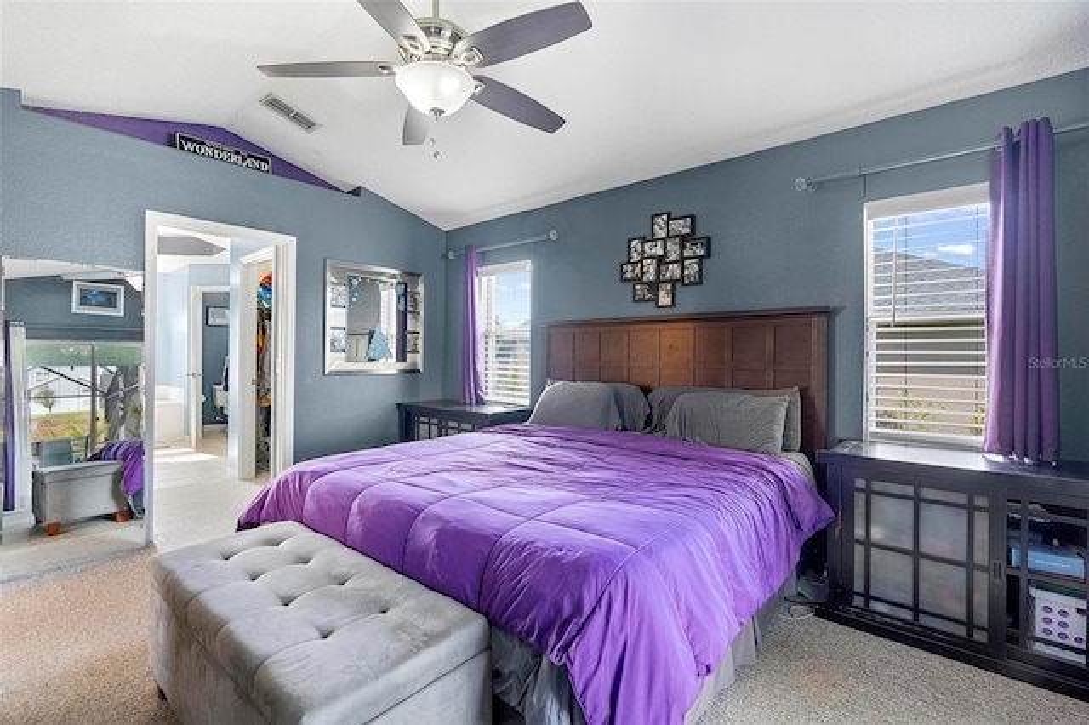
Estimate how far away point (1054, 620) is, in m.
2.035
